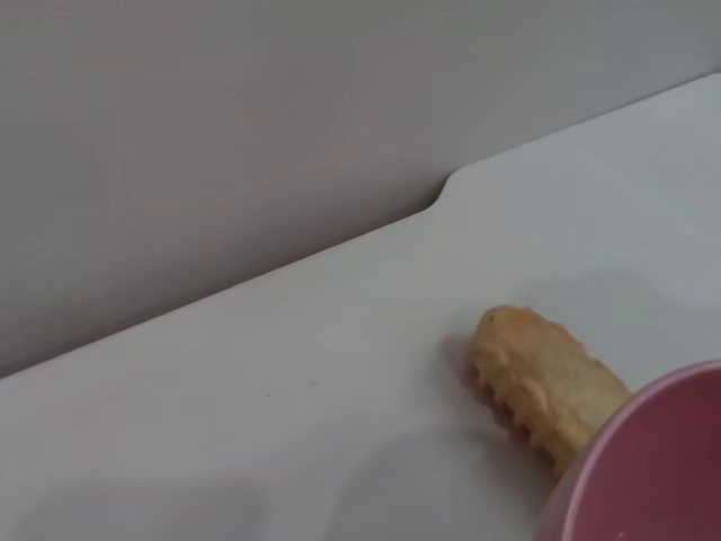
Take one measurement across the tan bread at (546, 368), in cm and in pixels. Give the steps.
Physical size ~ 5.1 cm
Edge pixels: (510, 407), (574, 339)
Size in the image = sqrt((574 - 510)**2 + (407 - 339)**2) = 93 px
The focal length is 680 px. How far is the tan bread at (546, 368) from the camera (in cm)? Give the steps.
Depth = focal length * physical size / size in the image = 680 * 5.1 / 93 = 37.3 cm
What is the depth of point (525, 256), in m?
0.462
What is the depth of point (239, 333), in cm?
38.7
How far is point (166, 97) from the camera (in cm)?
31.7
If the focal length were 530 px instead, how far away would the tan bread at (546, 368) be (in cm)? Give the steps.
Depth = focal length * physical size / size in the image = 530 * 5.1 / 93 = 29.1 cm
